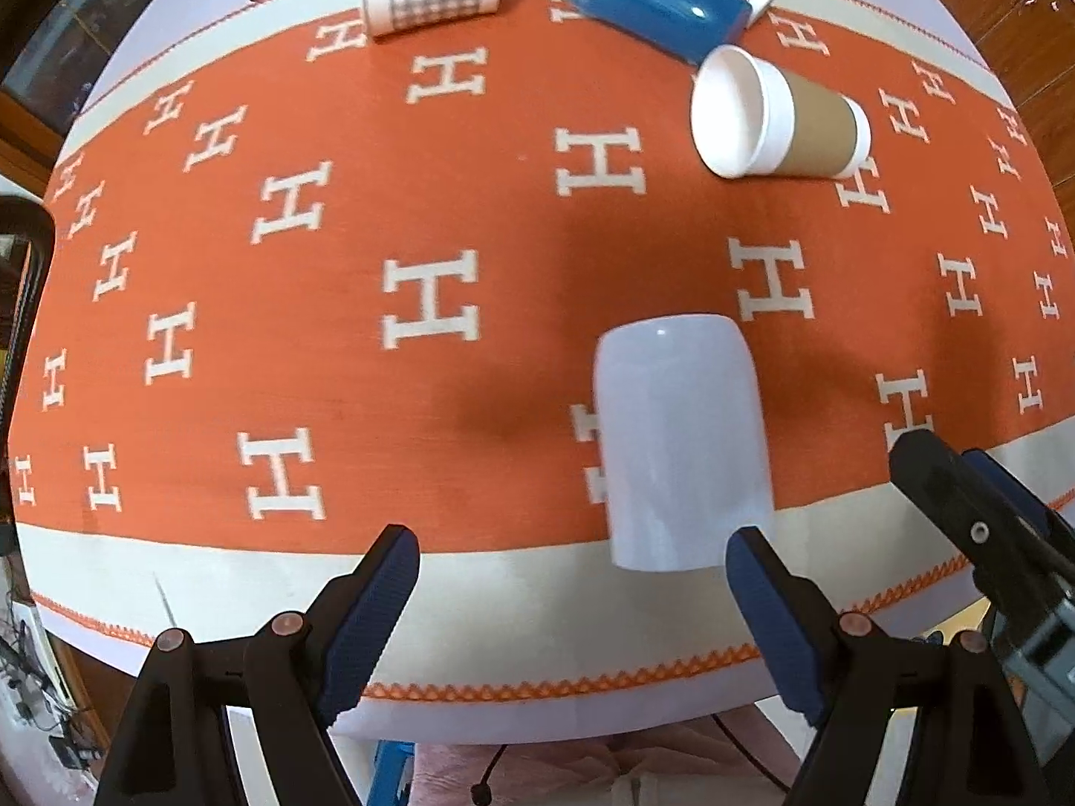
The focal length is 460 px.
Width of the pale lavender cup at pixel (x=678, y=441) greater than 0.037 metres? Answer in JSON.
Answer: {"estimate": true}
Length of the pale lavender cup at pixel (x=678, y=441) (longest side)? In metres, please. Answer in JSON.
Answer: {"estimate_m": 0.094}
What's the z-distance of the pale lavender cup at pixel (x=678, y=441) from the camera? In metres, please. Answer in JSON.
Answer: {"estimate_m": 0.160}
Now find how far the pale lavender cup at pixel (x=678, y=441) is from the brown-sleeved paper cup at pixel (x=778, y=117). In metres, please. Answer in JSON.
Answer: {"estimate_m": 0.157}
